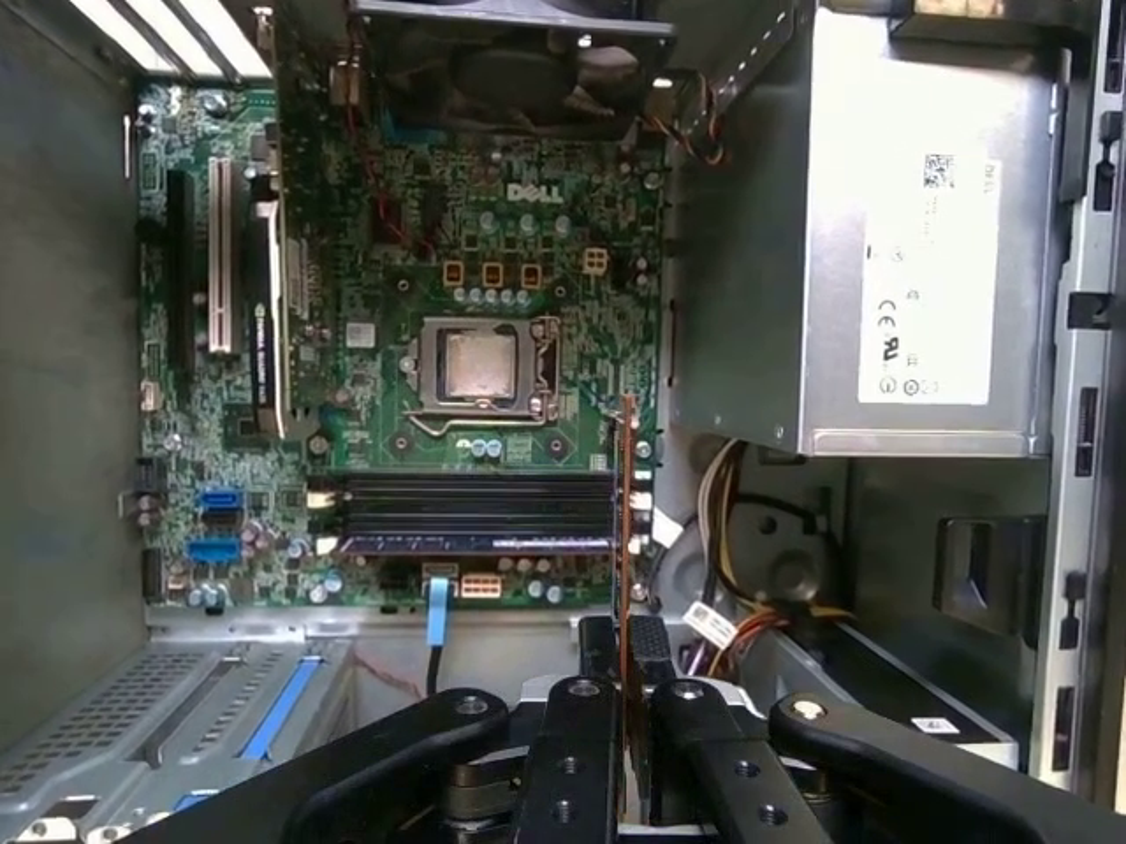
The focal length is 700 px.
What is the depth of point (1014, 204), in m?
0.21
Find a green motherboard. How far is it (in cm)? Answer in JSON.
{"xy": [451, 264], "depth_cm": 32.9}
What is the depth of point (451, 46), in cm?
20.7
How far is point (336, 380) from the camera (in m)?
0.33
